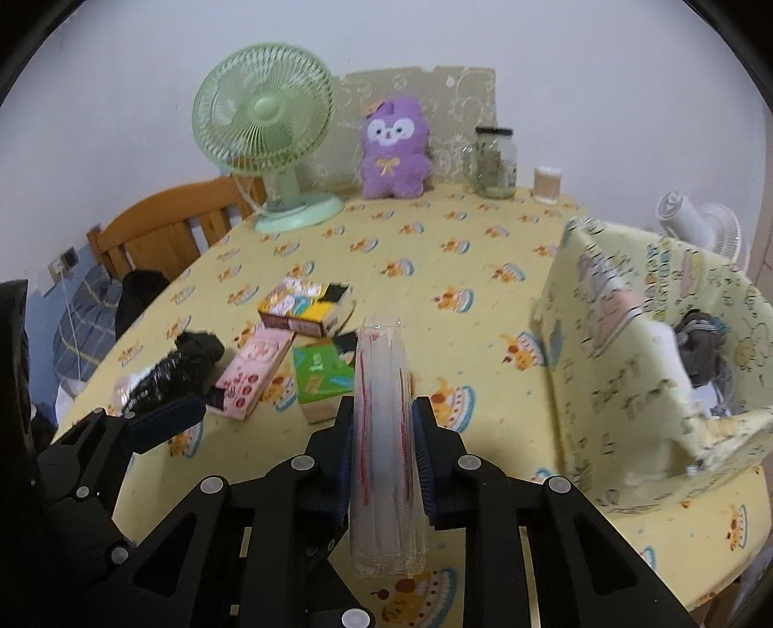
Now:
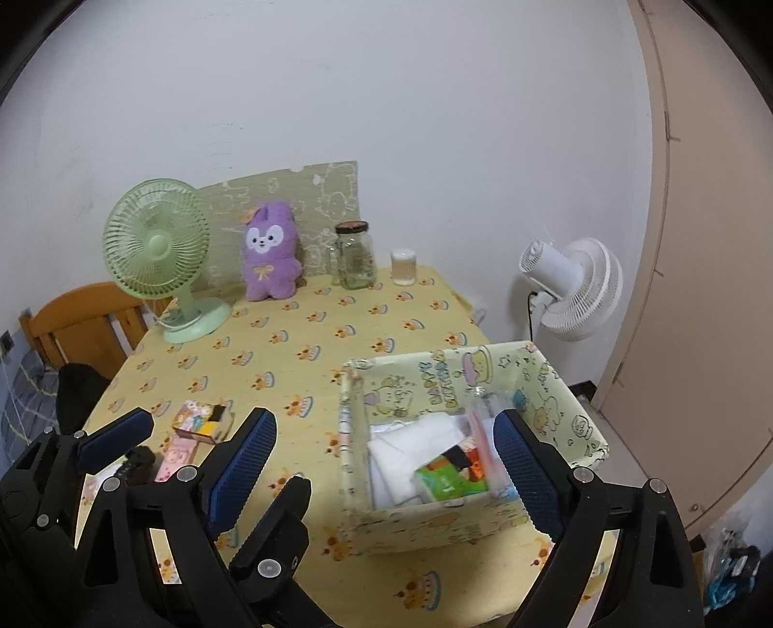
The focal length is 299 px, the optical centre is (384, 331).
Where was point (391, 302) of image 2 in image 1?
[539, 215]
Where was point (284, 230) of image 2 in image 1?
[415, 123]
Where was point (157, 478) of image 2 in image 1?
[220, 383]
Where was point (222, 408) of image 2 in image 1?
[341, 290]
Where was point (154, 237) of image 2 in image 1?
[262, 100]
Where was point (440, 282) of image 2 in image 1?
[584, 209]
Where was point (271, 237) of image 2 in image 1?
[399, 129]
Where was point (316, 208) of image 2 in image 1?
[448, 111]
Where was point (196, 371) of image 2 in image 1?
[298, 257]
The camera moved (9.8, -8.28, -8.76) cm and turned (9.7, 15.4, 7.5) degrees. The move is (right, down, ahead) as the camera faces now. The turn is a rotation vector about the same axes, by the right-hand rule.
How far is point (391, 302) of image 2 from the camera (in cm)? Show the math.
Same point in image 1: (539, 215)
Lens distortion: too large to triangulate
Depth ~ 59.0 cm
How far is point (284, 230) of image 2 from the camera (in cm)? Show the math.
Same point in image 1: (415, 123)
Lens distortion: too large to triangulate
Depth ~ 60.4 cm
